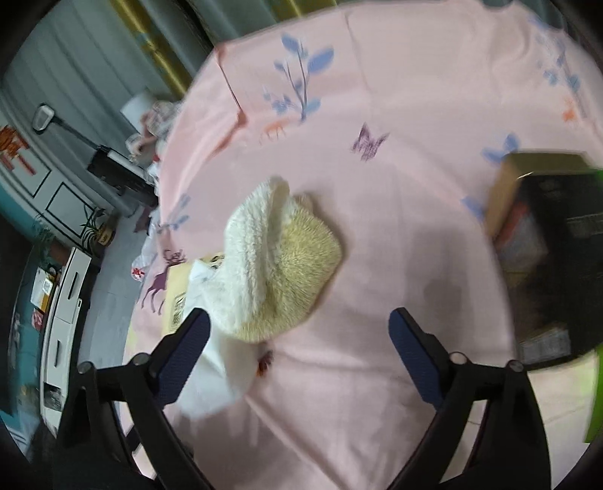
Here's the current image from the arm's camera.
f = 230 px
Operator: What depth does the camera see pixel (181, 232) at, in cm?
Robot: The distance between the lens and pixel (181, 232) is 33 centimetres.
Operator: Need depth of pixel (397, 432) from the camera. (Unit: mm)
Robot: The distance from the camera to pixel (397, 432) is 122 millimetres.
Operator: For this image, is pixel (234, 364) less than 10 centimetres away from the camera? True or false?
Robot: false
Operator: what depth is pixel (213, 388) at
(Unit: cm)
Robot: Measured from the camera, pixel (213, 388) is 14 centimetres away.
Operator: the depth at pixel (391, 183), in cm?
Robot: The estimated depth of pixel (391, 183) from the camera is 24 centimetres.
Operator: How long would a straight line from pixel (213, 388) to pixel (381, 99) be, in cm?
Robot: A string stretched from pixel (213, 388) to pixel (381, 99) would measure 46 centimetres.
